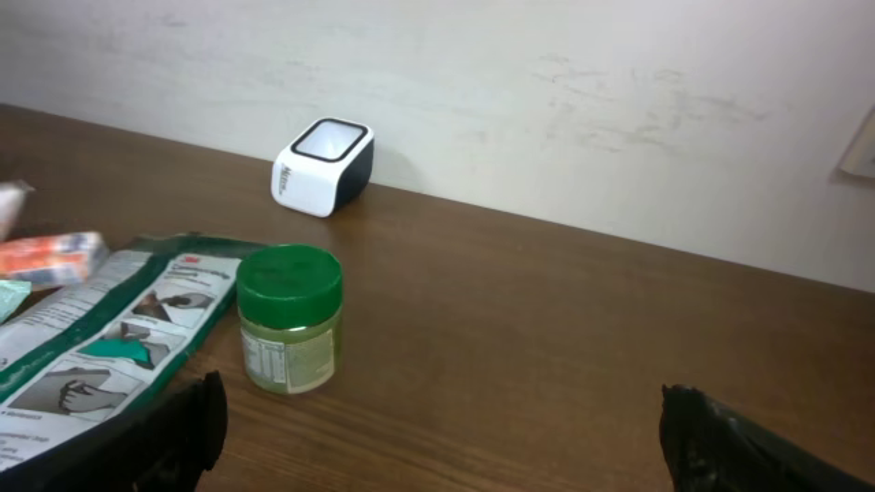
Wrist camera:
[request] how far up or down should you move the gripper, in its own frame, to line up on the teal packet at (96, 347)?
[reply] The gripper should go 114mm down.
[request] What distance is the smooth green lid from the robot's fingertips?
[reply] That's about 206mm.
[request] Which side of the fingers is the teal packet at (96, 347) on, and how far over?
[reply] About 226mm left, I think.
